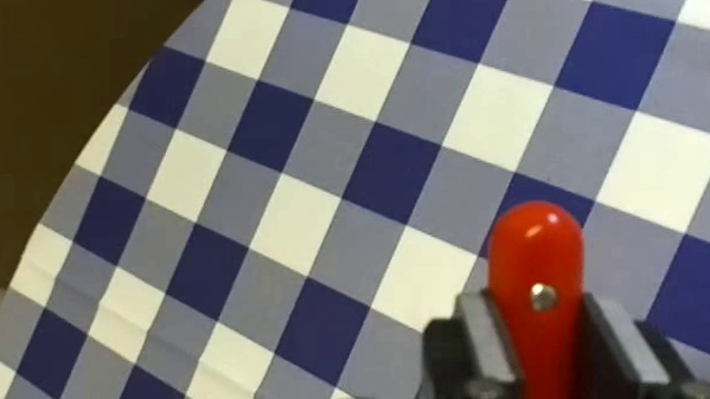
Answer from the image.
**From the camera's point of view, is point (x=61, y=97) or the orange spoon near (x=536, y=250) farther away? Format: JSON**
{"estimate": "point (x=61, y=97)"}

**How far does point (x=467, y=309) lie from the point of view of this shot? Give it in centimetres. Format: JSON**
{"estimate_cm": 16.1}

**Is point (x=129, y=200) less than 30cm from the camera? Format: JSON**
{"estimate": false}

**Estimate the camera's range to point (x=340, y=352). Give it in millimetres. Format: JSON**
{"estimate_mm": 445}

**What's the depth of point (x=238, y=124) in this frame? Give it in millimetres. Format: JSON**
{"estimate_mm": 511}

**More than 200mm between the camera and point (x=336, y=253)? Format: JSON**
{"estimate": true}

